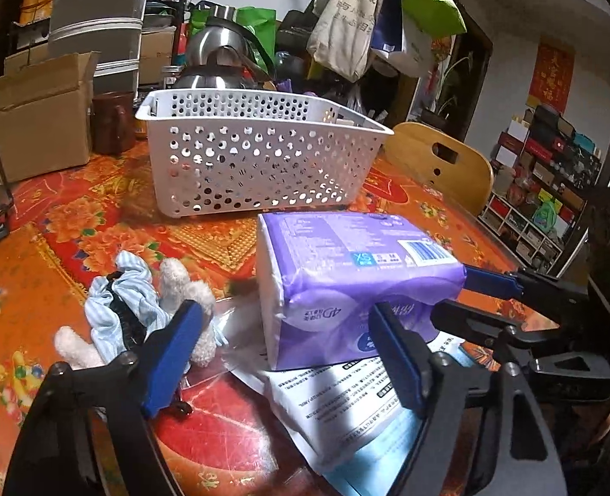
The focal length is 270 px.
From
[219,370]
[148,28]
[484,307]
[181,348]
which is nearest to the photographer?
[181,348]

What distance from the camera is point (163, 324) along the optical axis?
120 mm

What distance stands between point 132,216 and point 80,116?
0.228 meters

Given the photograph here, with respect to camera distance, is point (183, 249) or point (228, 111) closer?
point (183, 249)

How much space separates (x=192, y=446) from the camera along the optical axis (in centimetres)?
12.0

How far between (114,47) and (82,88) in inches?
7.05

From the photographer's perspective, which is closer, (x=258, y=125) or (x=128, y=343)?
(x=128, y=343)

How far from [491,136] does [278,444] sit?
3.459m

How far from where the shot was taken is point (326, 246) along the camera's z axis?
145 millimetres

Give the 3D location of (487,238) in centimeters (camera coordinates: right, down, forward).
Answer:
(35.9, -1.3, 42.8)

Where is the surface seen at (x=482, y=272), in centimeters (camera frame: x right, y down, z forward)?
(13.6, 2.1, 16.9)

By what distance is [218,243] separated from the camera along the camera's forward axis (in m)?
0.266

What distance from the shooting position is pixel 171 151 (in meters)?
0.212

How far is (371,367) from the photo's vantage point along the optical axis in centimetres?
14.7

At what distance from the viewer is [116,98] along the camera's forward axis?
0.315m

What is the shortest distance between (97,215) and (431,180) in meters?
0.902

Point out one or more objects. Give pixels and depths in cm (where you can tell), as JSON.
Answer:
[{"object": "steel kettle", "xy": [223, 56], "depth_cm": 35.0}, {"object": "cardboard box", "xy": [40, 112]}, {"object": "purple soft pack", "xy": [348, 280], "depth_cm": 12.5}, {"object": "dark jar", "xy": [113, 122], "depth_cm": 33.2}, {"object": "white perforated basket", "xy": [258, 155], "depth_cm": 25.2}]

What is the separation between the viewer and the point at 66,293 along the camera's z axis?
16.4 centimetres
